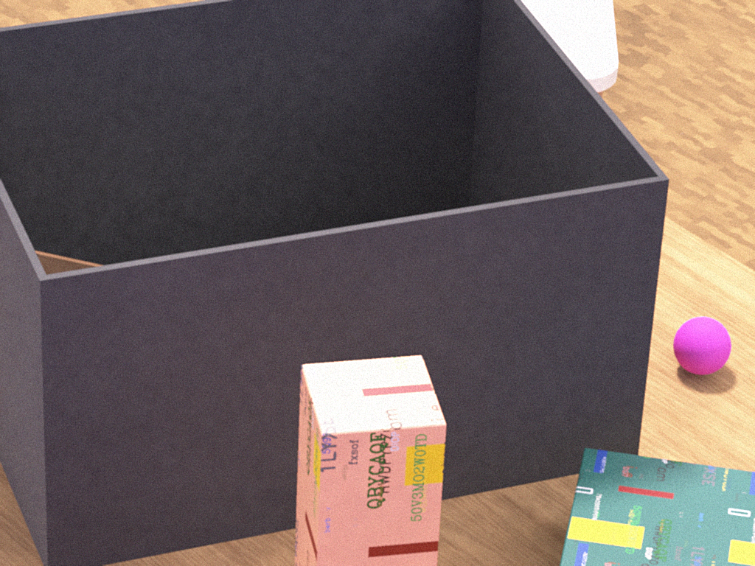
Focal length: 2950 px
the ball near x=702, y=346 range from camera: 2.0 metres.
